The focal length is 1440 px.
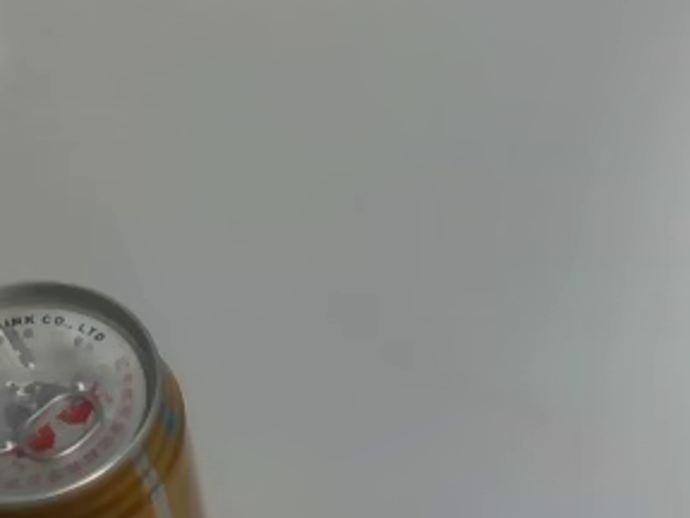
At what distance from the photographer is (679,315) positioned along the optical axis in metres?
0.45

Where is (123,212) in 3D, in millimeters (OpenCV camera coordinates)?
(-71, -15, 480)

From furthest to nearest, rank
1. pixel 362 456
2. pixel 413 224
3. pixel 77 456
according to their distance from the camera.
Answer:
pixel 413 224
pixel 362 456
pixel 77 456

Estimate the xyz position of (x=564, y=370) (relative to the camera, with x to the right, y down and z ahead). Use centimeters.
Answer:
(6.7, 3.4, 43.8)

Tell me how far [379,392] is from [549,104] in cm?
13.8

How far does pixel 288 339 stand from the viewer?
1.468 feet

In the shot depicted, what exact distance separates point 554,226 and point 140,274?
0.14m

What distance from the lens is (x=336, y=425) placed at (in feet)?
1.40

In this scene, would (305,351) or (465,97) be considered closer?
(305,351)

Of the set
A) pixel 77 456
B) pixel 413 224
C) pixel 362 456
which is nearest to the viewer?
pixel 77 456

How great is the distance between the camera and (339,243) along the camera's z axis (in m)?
0.47

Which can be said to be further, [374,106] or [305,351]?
[374,106]

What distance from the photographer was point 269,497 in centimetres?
41.1

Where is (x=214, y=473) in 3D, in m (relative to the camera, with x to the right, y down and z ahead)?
(-0.037, 0.061, 0.417)

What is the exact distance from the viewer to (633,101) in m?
0.51

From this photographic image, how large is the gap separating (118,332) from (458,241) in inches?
6.34

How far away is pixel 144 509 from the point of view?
1.087ft

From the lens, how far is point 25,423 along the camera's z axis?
0.33m

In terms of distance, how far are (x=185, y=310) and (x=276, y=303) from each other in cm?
2.8

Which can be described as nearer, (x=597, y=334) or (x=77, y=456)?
(x=77, y=456)

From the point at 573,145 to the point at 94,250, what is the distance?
0.542 feet

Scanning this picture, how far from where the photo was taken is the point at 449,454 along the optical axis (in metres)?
0.42

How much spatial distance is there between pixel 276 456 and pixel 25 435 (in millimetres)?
109
